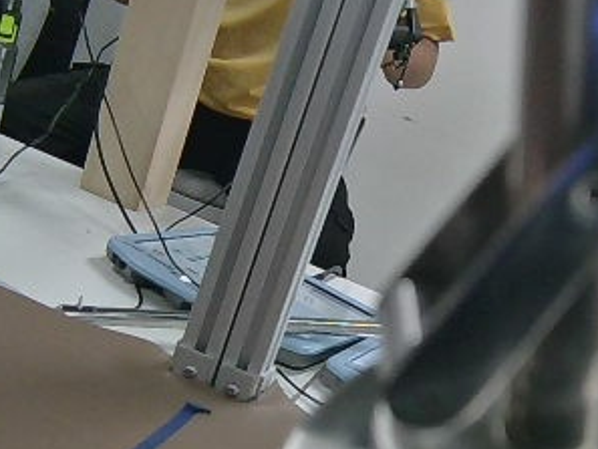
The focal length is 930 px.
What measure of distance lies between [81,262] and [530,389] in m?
1.015

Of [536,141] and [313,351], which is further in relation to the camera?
[313,351]

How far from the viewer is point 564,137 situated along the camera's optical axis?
4.69 inches

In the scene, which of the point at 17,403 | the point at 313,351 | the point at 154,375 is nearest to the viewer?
the point at 17,403

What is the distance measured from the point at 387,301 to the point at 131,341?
0.575 m

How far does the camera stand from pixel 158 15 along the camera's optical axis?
4.324ft

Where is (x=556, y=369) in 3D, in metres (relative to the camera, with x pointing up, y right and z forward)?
(-0.021, 0.037, 0.131)

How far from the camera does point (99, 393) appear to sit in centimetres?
62.4

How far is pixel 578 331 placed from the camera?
0.128 metres

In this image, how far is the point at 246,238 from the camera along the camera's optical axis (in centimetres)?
63.6

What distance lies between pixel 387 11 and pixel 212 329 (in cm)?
24.4

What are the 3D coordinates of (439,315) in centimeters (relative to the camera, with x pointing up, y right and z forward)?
(-1.3, 2.0, 13.3)

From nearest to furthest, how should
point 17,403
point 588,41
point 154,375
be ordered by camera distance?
1. point 588,41
2. point 17,403
3. point 154,375

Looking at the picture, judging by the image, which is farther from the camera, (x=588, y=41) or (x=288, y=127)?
(x=288, y=127)

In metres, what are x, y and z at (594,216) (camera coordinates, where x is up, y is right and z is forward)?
(0.001, 0.039, 0.120)

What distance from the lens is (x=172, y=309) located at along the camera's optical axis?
1.055 m

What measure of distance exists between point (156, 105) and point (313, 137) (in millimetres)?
763

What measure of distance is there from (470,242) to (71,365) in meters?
0.549

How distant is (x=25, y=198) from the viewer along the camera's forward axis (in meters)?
1.263

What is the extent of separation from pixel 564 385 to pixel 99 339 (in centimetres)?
60.0

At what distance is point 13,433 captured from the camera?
21.70 inches

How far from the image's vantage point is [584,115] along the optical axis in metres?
0.117
